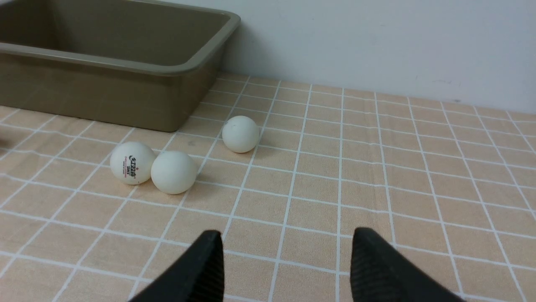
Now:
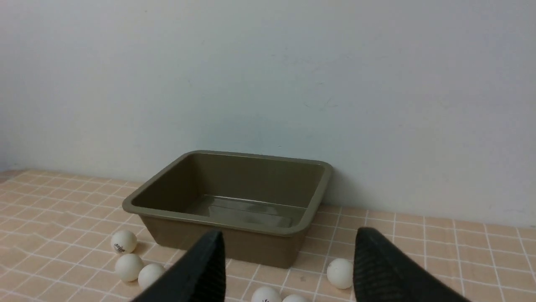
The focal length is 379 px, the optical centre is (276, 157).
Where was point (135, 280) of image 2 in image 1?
out of view
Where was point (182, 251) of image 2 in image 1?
[24, 111]
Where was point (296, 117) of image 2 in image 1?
out of view
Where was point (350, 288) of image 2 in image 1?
[251, 153]
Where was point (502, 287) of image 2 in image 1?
[424, 153]
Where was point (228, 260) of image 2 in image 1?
[89, 123]
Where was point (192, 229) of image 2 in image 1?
[30, 72]
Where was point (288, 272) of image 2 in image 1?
[172, 136]
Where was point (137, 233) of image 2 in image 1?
out of view
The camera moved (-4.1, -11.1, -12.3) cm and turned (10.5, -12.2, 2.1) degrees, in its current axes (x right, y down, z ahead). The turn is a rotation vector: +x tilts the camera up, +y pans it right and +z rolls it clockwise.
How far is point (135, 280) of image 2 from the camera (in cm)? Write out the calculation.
Match in image 1: out of view, so can't triangulate
Estimated depth ≈ 57.0 cm
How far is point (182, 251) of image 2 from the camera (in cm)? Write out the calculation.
Match in image 1: (24, 111)
Lens distortion: small
With the camera's turn undone = (24, 111) rotated by (-10.5, 12.2, -2.1) degrees = (128, 189)
Shift in y = 189 − 251 = -62 px
Pixels from centre = 189 − 157 = 32 px
Depth = (focal length × move down − pixels from centre × move ahead) ÷ shift = (379 × (-11.1) − 32 × (-12.3)) ÷ (-62) = (-4206.9 − (-393.6)) ÷ (-62) = -3813.3 ÷ (-62) = 61.5 cm
